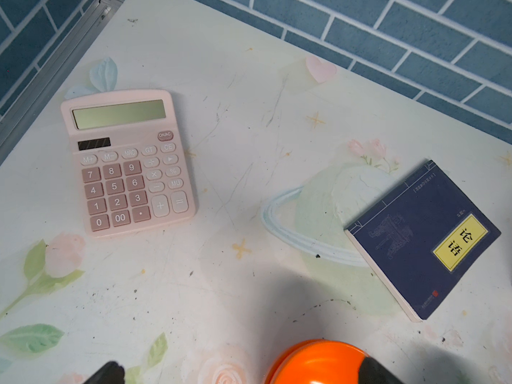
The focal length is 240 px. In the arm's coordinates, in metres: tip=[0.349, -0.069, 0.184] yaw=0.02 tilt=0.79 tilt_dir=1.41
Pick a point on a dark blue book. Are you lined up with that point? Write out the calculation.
Dark blue book: at (421, 236)
Going straight down, the gripper lands at: (211, 323)
Error right in the image ~ 0.268 m
Error up in the image ~ 0.096 m
Image right, in the arm's axes = (cos(yaw), sin(yaw)) = (cos(0.02), sin(0.02)) = (1.000, 0.020)
Image up, in the arm's axes = (-sin(yaw), cos(yaw)) = (-0.020, 1.000)
Move = error right * image right + error up * image up = 0.268 * (1.000, 0.020) + 0.096 * (-0.020, 1.000) = (0.266, 0.101) m
Target = tip + move = (0.349, -0.069) + (0.266, 0.101) = (0.615, 0.032) m
Distance to move = sqrt(0.266**2 + 0.101**2) = 0.285 m
Lined up (within 0.02 m)? 0.285 >= 0.02, so no
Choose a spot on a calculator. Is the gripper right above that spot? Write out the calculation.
Calculator: at (130, 165)
Going straight down, the gripper lands at: (211, 323)
Error right in the image ~ -0.096 m
Error up in the image ~ 0.155 m
Image right, in the arm's axes = (cos(yaw), sin(yaw)) = (cos(0.02), sin(0.02)) = (1.000, 0.020)
Image up, in the arm's axes = (-sin(yaw), cos(yaw)) = (-0.020, 1.000)
Move = error right * image right + error up * image up = -0.096 * (1.000, 0.020) + 0.155 * (-0.020, 1.000) = (-0.099, 0.153) m
Target = tip + move = (0.349, -0.069) + (-0.099, 0.153) = (0.250, 0.084) m
Distance to move = sqrt((-0.099)**2 + 0.153**2) = 0.182 m
Lined up (within 0.02 m)? 0.182 >= 0.02, so no
